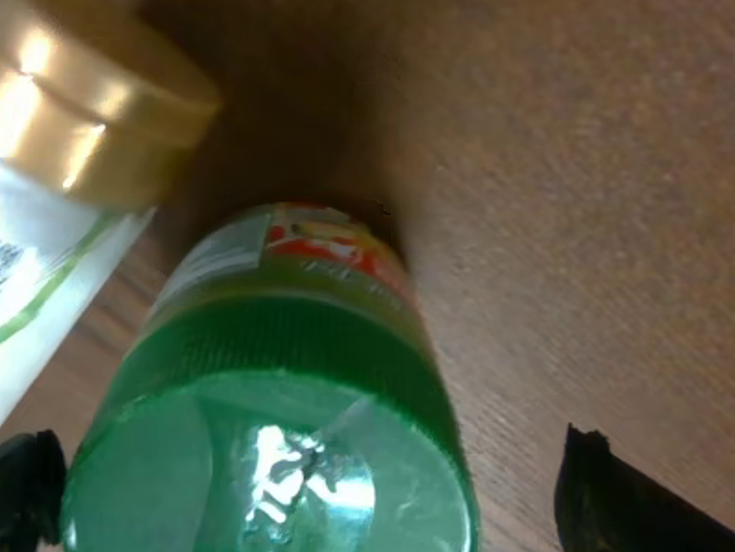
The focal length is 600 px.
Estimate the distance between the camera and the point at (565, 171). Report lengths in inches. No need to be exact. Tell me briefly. The camera is 6 inches from the point at (565, 171).
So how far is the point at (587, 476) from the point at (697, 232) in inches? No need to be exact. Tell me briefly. Approximately 4 inches.
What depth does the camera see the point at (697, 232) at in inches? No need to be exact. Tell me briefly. Its depth is about 7 inches.
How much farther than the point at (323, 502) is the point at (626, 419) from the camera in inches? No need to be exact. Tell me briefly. Around 4 inches deeper.
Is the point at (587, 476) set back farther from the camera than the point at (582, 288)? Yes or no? No
